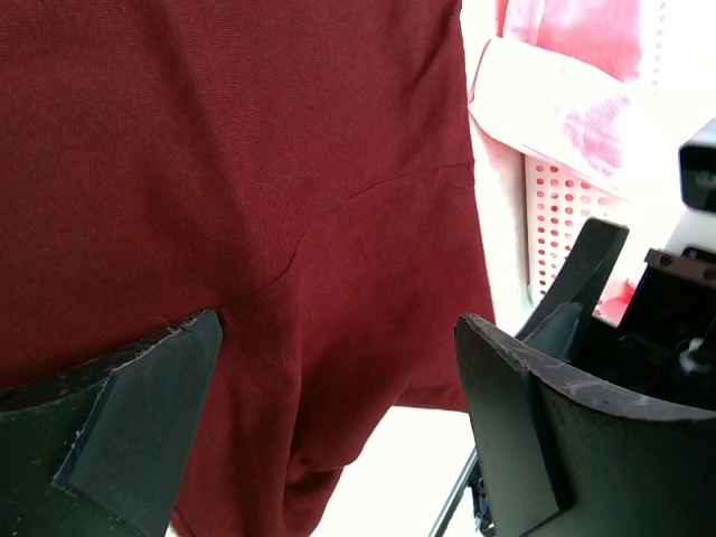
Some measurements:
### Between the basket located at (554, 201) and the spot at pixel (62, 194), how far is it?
~34 centimetres

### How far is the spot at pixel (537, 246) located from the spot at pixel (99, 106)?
~36 centimetres

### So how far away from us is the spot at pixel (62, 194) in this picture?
~11 centimetres

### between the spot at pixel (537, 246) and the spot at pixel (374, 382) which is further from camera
The spot at pixel (537, 246)

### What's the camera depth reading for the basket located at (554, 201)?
~36 centimetres

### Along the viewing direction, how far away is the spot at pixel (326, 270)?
~19 centimetres

